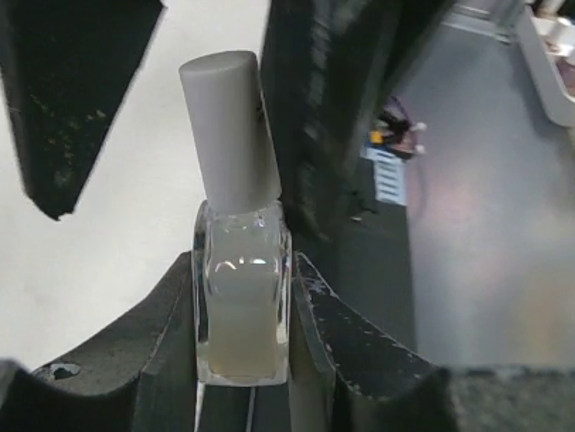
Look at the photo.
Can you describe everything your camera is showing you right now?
A small clear glass bottle with a pale grey cap and cloudy, whitish contents is held between dark gripper fingers. Behind it are a white surface on the left and a grey floor on the right. Some blurry items with orange and dark parts can be seen in the background.
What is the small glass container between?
The dark gripper fingers
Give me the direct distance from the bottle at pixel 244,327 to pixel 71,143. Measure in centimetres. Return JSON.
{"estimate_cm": 6.1}
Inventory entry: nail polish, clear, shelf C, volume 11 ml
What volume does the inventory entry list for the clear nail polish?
The entry lists a volume of 11 ml.
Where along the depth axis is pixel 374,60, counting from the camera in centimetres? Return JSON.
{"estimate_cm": 10.6}
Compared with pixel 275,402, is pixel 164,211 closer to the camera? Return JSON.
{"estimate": false}
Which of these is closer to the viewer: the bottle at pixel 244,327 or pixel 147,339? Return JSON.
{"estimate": "pixel 147,339"}
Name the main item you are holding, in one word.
Bottle
